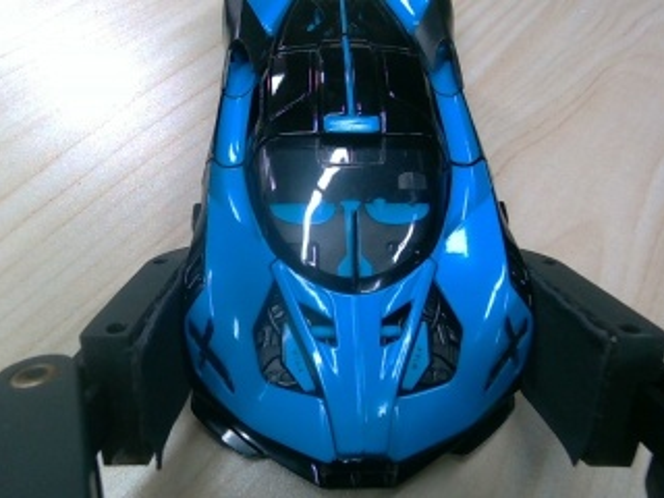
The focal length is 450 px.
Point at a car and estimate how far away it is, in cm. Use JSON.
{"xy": [360, 326], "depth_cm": 7.6}
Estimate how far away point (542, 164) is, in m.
0.133
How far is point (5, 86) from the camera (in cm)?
15.0
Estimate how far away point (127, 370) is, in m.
0.063
